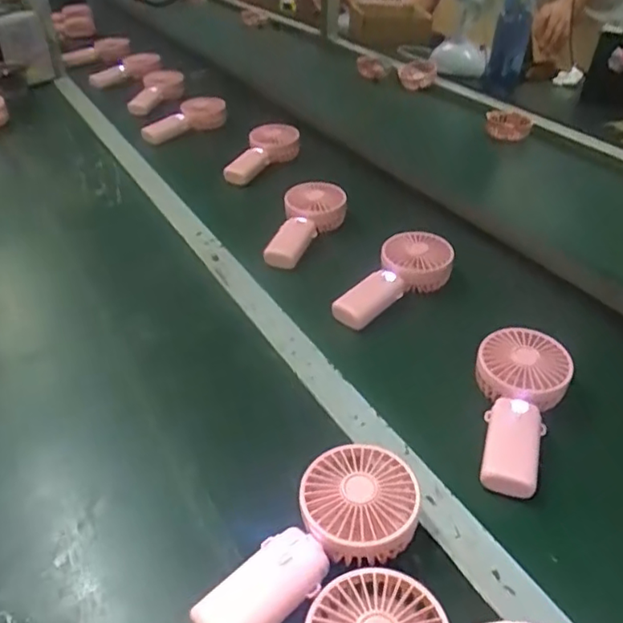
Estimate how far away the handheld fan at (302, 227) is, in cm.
84.9
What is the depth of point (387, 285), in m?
0.71
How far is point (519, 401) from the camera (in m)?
0.55
